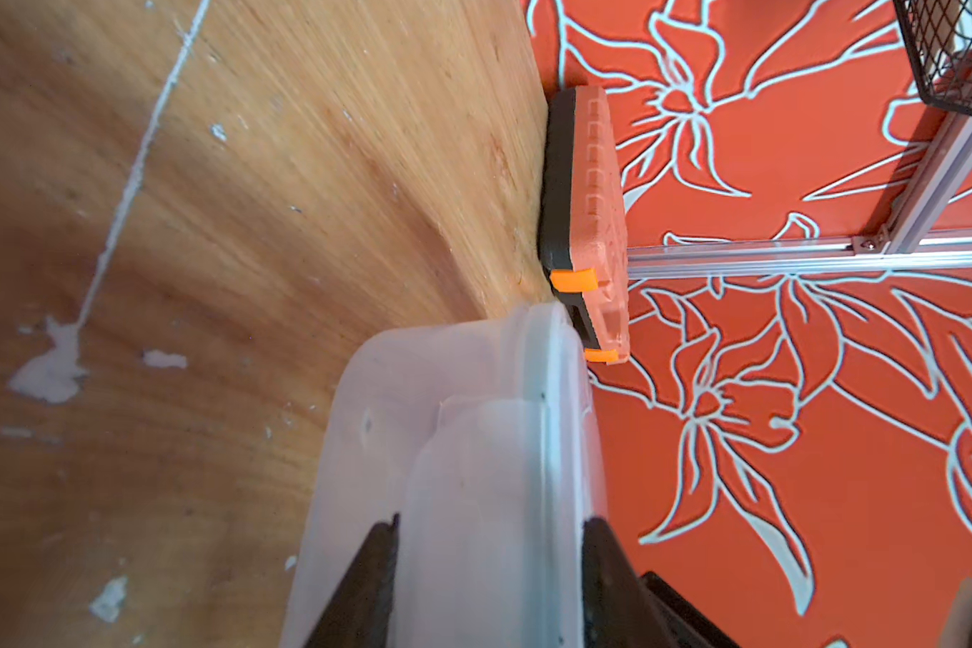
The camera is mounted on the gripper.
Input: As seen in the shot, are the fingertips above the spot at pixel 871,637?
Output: yes
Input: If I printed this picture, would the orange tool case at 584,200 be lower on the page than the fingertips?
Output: no
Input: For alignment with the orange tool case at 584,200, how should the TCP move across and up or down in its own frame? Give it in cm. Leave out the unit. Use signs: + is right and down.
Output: 8.5, 4.5
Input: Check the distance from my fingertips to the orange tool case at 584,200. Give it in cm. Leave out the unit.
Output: 34.5
